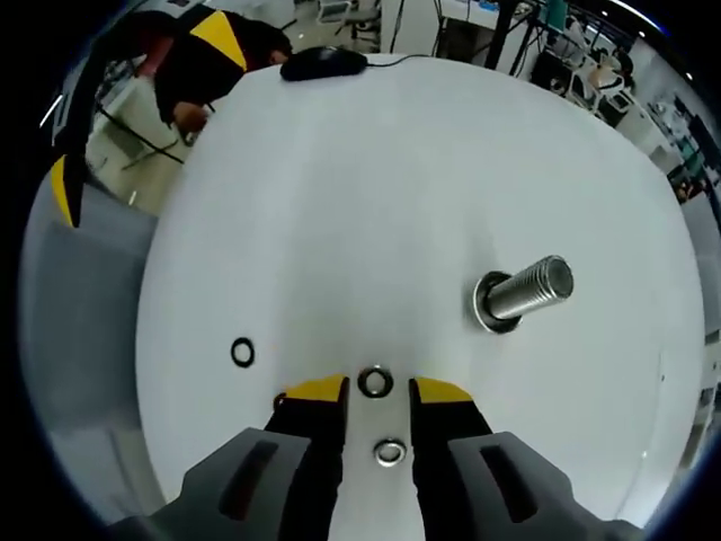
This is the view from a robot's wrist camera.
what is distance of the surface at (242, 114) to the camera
19.6 cm
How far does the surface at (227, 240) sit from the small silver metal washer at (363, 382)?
13.1 cm
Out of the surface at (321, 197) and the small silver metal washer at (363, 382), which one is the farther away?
the surface at (321, 197)
